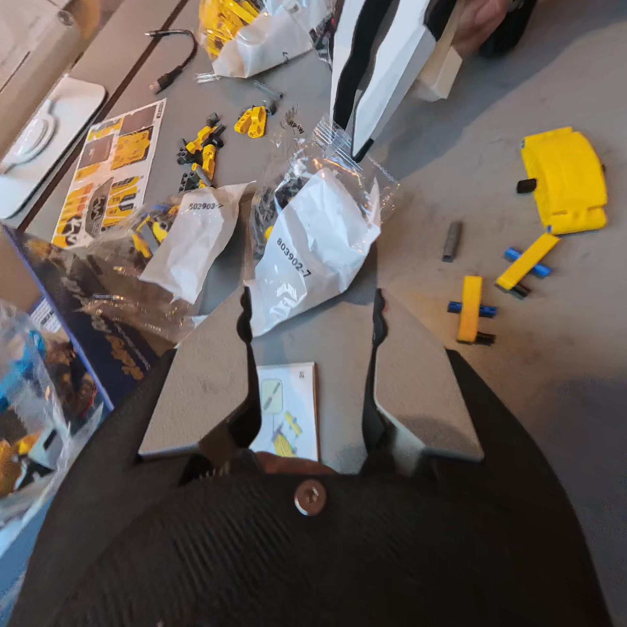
- depth order the spot at pixel (563,231) vs the spot at pixel (202,456) - farther: The spot at pixel (563,231).
- less depth (the spot at pixel (64,238) vs the spot at pixel (601,467)): The spot at pixel (601,467).
- farther of the spot at pixel (253,56) and the spot at pixel (591,297): The spot at pixel (253,56).
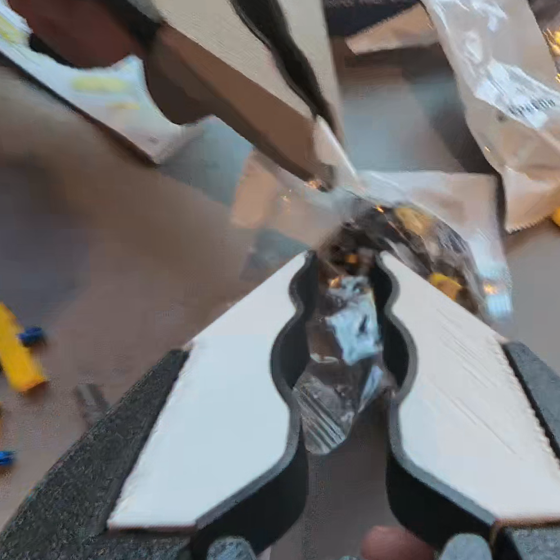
- depth order the spot at pixel (65,273) vs the spot at pixel (386,184) - farther: The spot at pixel (65,273).
- less depth (the spot at pixel (475,429) vs the spot at pixel (46,276)): The spot at pixel (475,429).
- farther of the spot at pixel (461,406) and the spot at pixel (520,243): The spot at pixel (520,243).
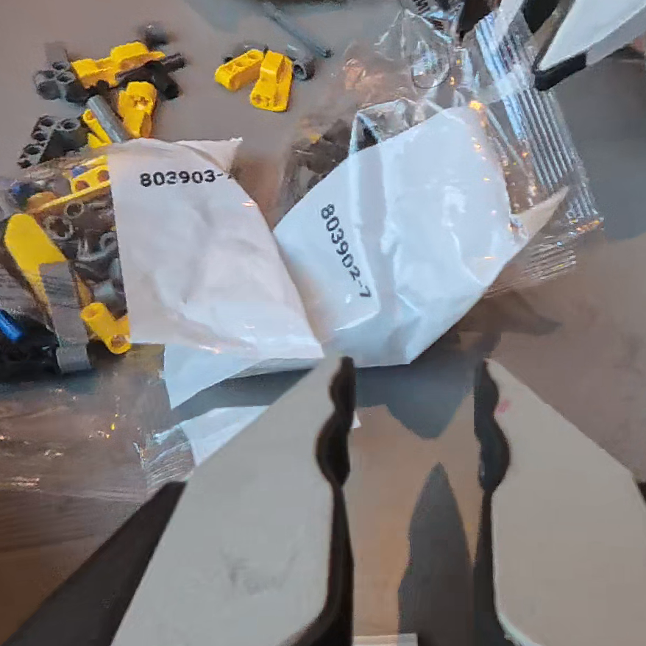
- depth order the spot at pixel (377,274) vs the spot at pixel (383,71) - farther: The spot at pixel (383,71).
- less depth (the spot at pixel (636,352) vs the spot at pixel (94,132)): The spot at pixel (636,352).
- farther of the spot at pixel (610,430) and the spot at pixel (40,101): The spot at pixel (40,101).
